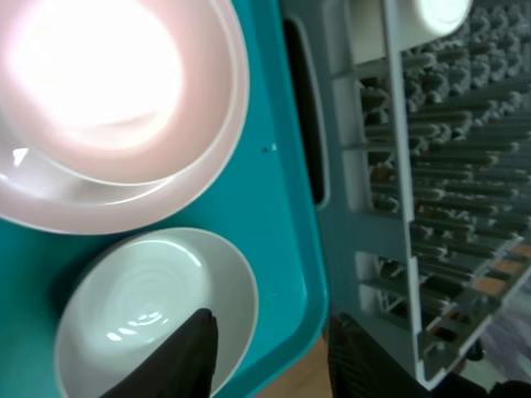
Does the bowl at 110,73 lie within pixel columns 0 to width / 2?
Yes
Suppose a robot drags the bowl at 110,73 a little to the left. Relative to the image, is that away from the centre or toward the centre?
Away from the centre
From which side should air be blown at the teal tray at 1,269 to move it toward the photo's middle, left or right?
Left
